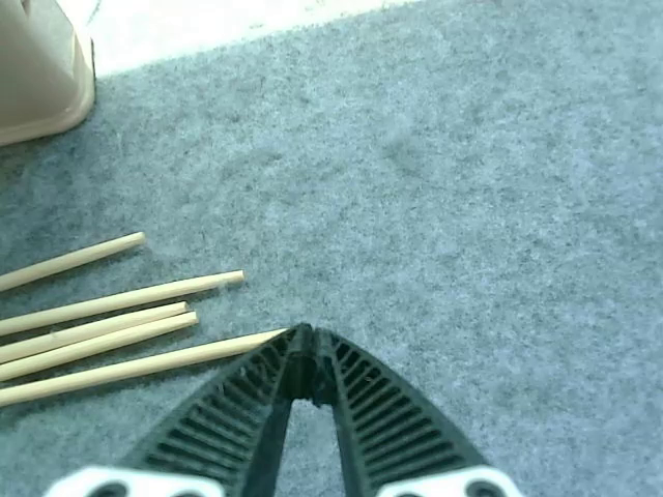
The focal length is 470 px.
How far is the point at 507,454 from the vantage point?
0.15 metres

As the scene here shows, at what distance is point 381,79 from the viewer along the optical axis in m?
0.22

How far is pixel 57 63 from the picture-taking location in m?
0.20

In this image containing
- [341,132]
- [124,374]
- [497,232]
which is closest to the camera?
[124,374]

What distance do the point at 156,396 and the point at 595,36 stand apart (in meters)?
0.25

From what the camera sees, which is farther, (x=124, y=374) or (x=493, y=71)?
(x=493, y=71)

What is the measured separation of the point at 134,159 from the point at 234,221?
0.06 meters

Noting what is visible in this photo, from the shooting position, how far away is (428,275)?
0.576ft

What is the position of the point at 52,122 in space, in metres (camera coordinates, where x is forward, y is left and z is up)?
(0.208, 0.129, 0.056)

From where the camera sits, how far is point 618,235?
0.18 meters

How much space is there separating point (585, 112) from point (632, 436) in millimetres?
132

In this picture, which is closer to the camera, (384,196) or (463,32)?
(384,196)

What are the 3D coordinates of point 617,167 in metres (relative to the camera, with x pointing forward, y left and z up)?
(0.191, -0.112, 0.033)

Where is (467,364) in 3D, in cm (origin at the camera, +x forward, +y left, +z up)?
(16.1, -4.3, -4.0)

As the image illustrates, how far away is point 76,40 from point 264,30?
89mm

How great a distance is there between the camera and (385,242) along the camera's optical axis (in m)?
0.18

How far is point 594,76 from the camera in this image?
0.695 ft

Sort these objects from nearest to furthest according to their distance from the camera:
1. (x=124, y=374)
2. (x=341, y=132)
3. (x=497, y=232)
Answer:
(x=124, y=374) → (x=497, y=232) → (x=341, y=132)

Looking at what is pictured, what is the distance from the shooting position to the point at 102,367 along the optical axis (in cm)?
16.6

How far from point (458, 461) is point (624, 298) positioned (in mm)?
123

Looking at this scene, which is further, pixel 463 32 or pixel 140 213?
pixel 463 32

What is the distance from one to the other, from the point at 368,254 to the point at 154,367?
0.282 feet

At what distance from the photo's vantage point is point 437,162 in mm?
197
